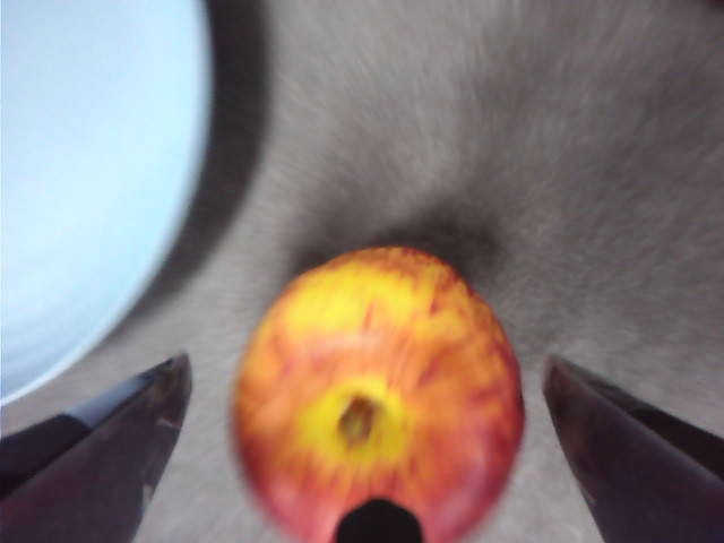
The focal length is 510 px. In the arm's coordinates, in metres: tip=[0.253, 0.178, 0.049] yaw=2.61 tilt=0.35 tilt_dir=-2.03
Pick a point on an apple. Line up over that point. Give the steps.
Apple: pixel (378, 385)
Spot straight below the gripper: (370, 368)
Error right in the image ≈ 0.002 m
Error up in the image ≈ 0.002 m
Image right, in the arm's axes = (cos(yaw), sin(yaw)) = (cos(2.61), sin(2.61)) = (-0.862, 0.507)
Image up, in the arm's axes = (-sin(yaw), cos(yaw)) = (-0.507, -0.862)
Move = error right · image right + error up · image up = 0.002 · (-0.862, 0.507) + 0.002 · (-0.507, -0.862) = (-0.003, -0.001) m
New position = tip + move = (0.253, 0.178) + (-0.003, -0.001) = (0.250, 0.177) m
Distance to move = √((-0.003)² + (-0.001)²) = 0.003 m
Already lined up (within 0.02 m)? 0.003 < 0.02, so yes
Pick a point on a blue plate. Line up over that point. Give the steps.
Blue plate: pixel (80, 170)
Spot straight below the gripper: (370, 368)
Error right in the image ≈ -0.098 m
Error up in the image ≈ 0.057 m
Image right, in the arm's axes = (cos(yaw), sin(yaw)) = (cos(2.61), sin(2.61)) = (-0.862, 0.507)
Image up, in the arm's axes = (-sin(yaw), cos(yaw)) = (-0.507, -0.862)
Move = error right · image right + error up · image up = -0.098 · (-0.862, 0.507) + 0.057 · (-0.507, -0.862) = (0.056, -0.099) m
New position = tip + move = (0.253, 0.178) + (0.056, -0.099) = (0.309, 0.079) m
Distance to move = √(0.056² + (-0.099)²) = 0.114 m
Already lined up (within 0.02 m)? 0.114 ≥ 0.02, so no
